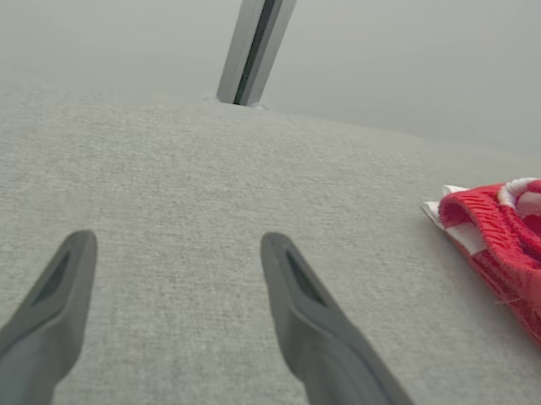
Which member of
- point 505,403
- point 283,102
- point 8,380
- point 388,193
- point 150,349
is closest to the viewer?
point 8,380

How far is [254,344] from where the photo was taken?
6.00 inches

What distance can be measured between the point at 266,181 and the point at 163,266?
0.10m

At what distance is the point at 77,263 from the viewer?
8.4 cm

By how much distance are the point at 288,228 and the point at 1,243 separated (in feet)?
0.42

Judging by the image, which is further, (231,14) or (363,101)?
(363,101)

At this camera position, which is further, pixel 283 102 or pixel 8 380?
pixel 283 102

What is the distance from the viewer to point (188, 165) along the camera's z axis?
0.23 m

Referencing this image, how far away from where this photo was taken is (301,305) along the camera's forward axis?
0.08 meters

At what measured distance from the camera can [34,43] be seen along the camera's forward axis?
1.693 feet

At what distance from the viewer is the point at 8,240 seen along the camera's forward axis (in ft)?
0.50

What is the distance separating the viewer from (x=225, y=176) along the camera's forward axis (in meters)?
0.24

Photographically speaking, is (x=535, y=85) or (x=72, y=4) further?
(x=535, y=85)

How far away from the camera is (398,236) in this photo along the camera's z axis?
0.786ft

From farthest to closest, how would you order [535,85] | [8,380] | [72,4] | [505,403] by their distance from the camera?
[535,85]
[72,4]
[505,403]
[8,380]

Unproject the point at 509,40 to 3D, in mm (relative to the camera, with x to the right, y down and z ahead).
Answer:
(355, -244, 720)

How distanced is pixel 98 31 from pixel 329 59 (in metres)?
0.33

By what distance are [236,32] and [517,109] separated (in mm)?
509

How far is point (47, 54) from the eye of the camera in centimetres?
52.9

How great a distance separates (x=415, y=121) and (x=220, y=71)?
345mm

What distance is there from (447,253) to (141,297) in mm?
163

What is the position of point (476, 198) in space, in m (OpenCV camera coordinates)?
(0.101, -0.002, 0.235)

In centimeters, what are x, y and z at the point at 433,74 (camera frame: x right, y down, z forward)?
(24.7, -19.7, 72.2)
